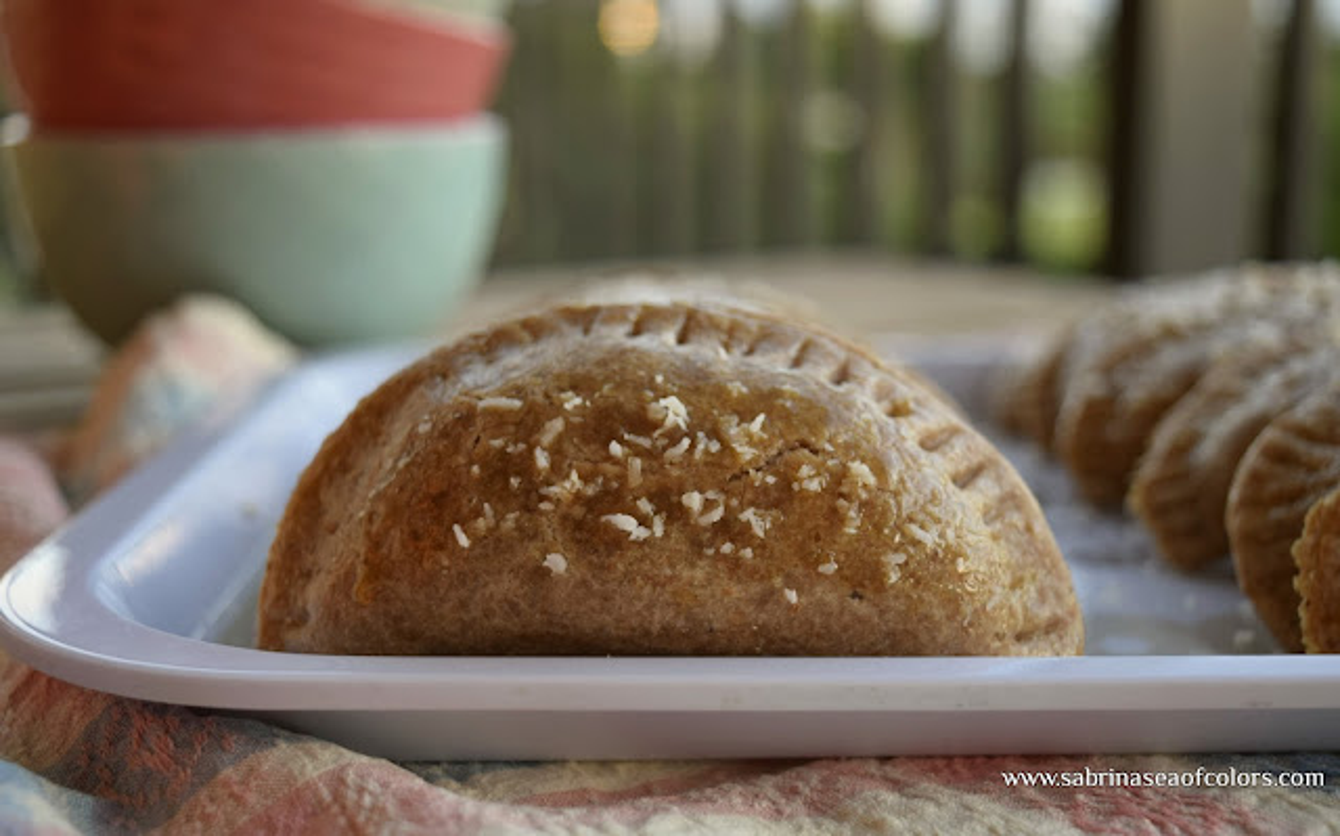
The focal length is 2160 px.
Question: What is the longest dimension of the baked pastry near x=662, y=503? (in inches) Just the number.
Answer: 4.3

